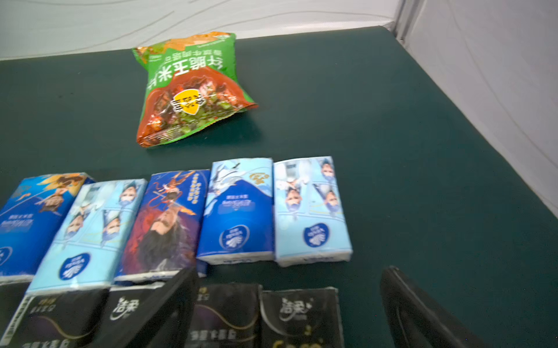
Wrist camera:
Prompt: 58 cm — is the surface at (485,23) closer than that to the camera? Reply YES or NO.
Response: YES.

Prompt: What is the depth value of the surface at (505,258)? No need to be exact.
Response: 15 cm.

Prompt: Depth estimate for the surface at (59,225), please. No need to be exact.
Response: 15 cm.

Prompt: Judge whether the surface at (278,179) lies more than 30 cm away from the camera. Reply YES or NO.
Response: NO.

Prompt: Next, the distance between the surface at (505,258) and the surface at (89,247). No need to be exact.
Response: 31 cm.

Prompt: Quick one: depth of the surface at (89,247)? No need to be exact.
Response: 13 cm.

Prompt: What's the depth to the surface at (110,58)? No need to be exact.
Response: 34 cm.

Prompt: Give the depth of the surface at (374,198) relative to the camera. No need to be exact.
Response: 18 cm.

